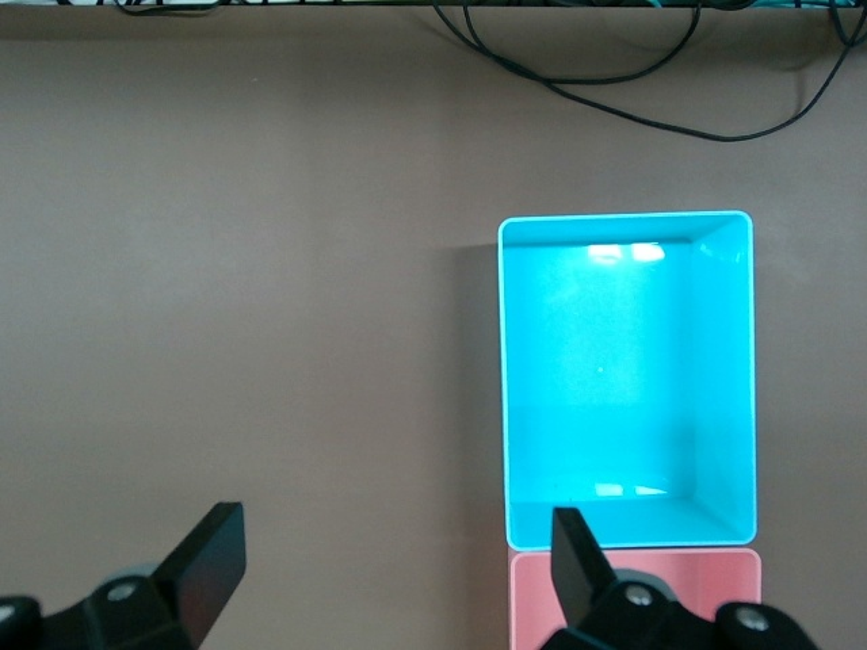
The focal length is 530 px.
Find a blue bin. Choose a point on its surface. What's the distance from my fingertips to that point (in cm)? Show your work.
Where the fingertips would meet: at (402, 518), depth ≈ 16.4 cm
Blue bin: at (627, 308), depth ≈ 59.4 cm
Forward = object depth − fingertip depth = 59.4 − 16.4 = 43.0 cm
Right of the fingertips ≈ 22.8 cm
Down from the fingertips ≈ -8.1 cm
Straight-line distance = √(forward² + right² + down²) = √(43.0² + 22.8² + (-8.1)²) = 49.3 cm
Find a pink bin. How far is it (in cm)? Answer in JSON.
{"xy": [709, 578], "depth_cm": 58.2}
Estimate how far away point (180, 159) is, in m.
0.596
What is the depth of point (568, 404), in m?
0.598
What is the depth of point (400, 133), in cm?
59.2
